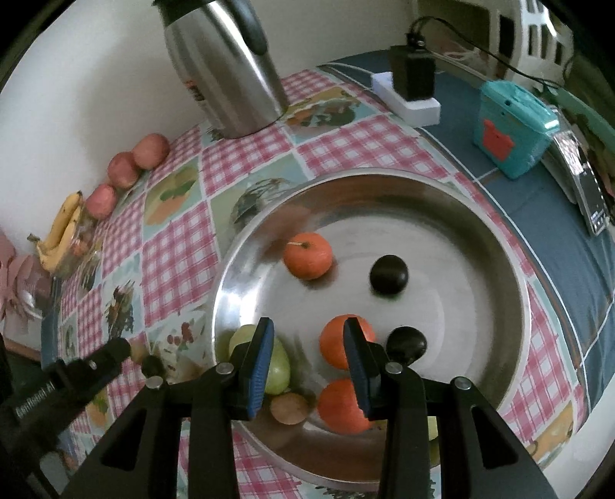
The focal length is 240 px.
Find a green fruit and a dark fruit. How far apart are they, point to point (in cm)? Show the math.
Green fruit: pixel (278, 376), depth ~ 13.9 cm
Dark fruit: pixel (389, 271), depth ~ 15.0 cm
Difference in the image plane ~ 10.0 cm
Depth difference = 15.0 - 13.9 = 1.1 cm
Distance = sqrt(difference in the image plane**2 + depth difference**2) = sqrt(10.0**2 + 1.1**2) = 10.1 cm
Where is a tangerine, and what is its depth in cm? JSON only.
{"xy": [338, 406], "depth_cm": 11.7}
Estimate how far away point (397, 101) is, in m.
0.217
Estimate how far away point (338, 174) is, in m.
0.178
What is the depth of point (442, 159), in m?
0.196
